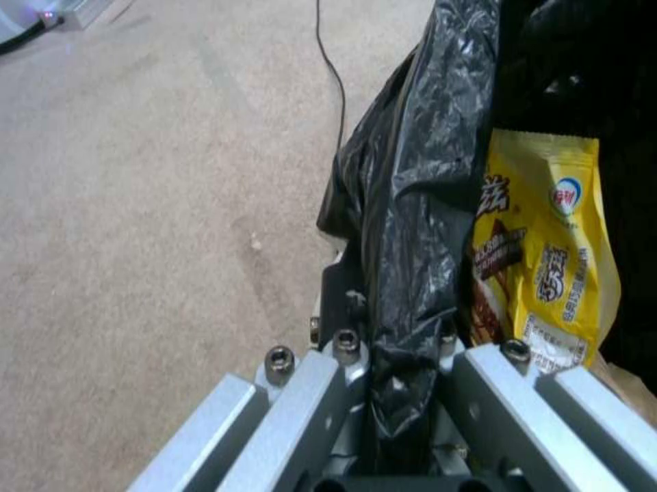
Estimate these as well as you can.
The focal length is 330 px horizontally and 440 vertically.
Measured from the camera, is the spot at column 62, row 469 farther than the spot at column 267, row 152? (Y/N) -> N
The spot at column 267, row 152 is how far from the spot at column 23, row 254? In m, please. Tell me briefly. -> About 0.436 m apart.
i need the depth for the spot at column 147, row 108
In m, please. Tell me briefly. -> Looks like 0.784 m.
